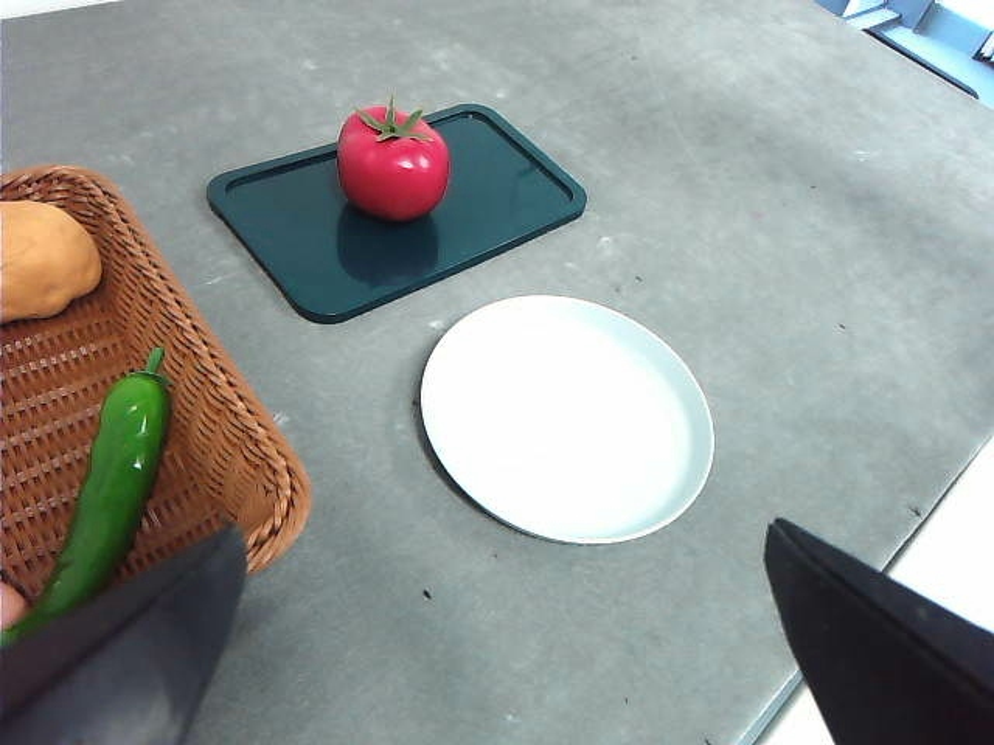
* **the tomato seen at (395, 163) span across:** 8.0 centimetres.
